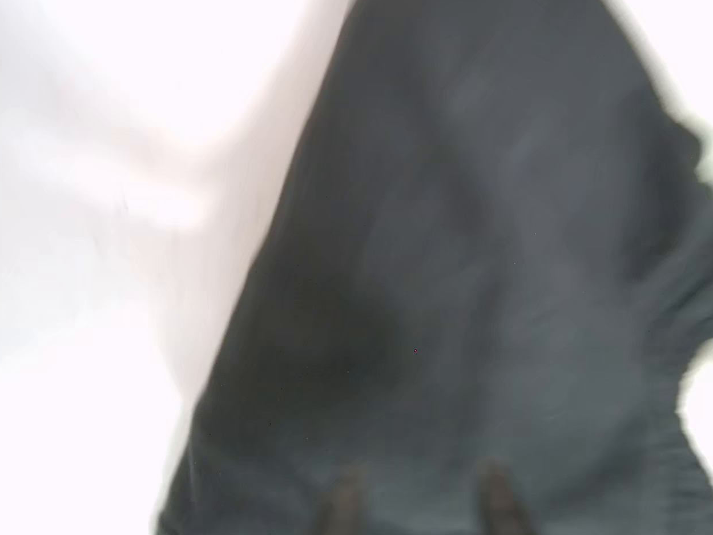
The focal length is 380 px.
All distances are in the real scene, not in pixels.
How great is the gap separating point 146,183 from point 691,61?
37.7cm

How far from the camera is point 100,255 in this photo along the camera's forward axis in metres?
0.146

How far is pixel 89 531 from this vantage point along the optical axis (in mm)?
146

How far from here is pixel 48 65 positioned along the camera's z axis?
14.2 cm

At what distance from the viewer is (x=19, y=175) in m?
0.140

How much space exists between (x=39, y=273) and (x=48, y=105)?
5.1cm

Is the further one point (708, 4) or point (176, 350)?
point (708, 4)

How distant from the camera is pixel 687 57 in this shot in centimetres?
25.9

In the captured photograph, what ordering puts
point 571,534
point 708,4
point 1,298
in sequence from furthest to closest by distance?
point 708,4, point 571,534, point 1,298

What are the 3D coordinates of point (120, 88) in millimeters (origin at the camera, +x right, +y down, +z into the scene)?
(-80, -58, 148)

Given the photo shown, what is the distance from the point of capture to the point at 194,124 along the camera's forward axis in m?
0.155

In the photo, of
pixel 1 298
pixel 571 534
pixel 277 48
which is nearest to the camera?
pixel 1 298

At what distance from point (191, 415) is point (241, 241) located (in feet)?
0.205

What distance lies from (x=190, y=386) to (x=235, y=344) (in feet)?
0.071

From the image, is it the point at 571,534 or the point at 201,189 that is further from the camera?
the point at 571,534

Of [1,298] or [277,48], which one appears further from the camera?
[277,48]

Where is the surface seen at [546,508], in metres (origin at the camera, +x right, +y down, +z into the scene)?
(0.095, 0.112, 0.180)

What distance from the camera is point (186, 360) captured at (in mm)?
154

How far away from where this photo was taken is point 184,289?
0.505 feet

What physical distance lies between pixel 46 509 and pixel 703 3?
489mm

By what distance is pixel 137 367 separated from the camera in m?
0.150

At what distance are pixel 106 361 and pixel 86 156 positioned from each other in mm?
65

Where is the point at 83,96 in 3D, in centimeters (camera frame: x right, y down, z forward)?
(-8.9, -5.4, 14.5)
